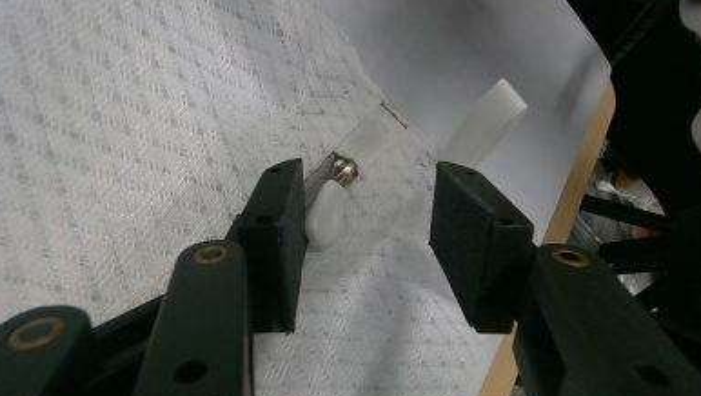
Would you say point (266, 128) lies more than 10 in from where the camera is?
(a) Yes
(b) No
b
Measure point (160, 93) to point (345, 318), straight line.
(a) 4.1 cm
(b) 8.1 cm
b
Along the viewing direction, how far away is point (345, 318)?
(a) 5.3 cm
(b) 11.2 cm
b
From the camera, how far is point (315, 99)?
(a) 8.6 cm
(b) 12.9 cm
b
